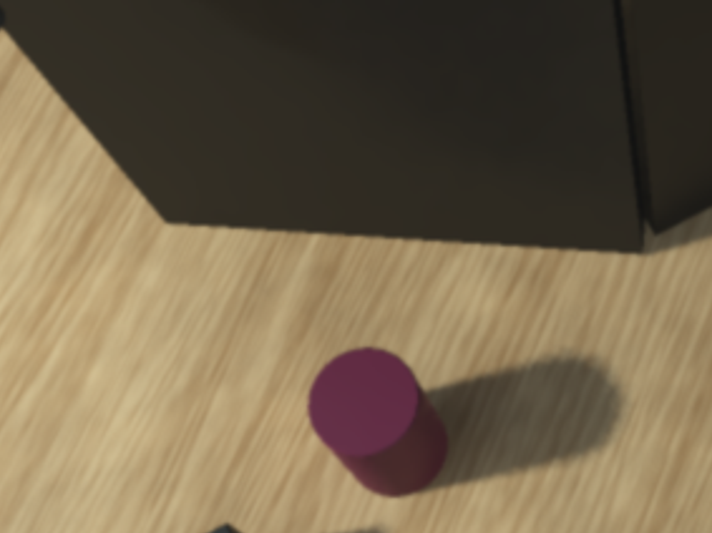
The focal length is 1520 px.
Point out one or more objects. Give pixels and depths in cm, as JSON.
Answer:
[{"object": "cylinder", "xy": [378, 421], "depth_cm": 55.2}]

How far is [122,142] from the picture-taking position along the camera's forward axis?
59.8 centimetres

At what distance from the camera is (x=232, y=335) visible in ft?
2.13

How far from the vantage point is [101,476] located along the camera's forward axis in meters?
0.64

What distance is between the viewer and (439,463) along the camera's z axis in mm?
600

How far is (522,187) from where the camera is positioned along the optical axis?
0.58 meters

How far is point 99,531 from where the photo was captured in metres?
0.63

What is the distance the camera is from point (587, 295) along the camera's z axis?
0.62 m

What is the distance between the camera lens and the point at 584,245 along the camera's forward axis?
619mm
